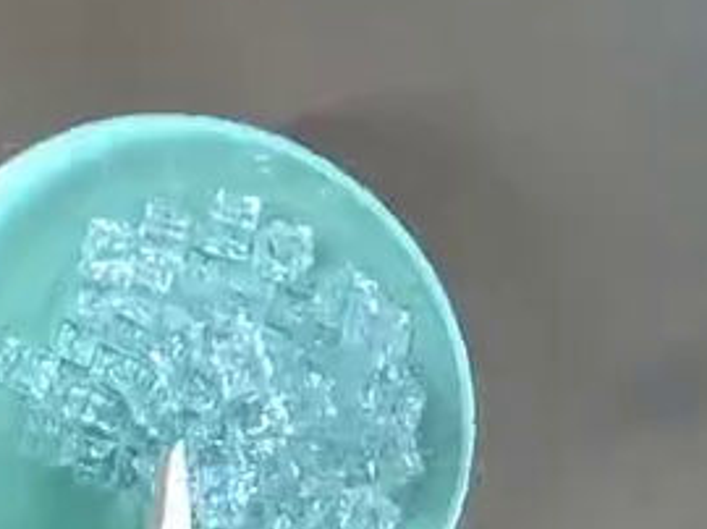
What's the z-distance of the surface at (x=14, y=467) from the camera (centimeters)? 36.7 centimeters
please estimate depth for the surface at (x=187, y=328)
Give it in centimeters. 37.8 centimeters
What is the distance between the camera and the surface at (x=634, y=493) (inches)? 16.5 inches
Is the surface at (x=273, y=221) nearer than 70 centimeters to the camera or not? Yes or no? yes
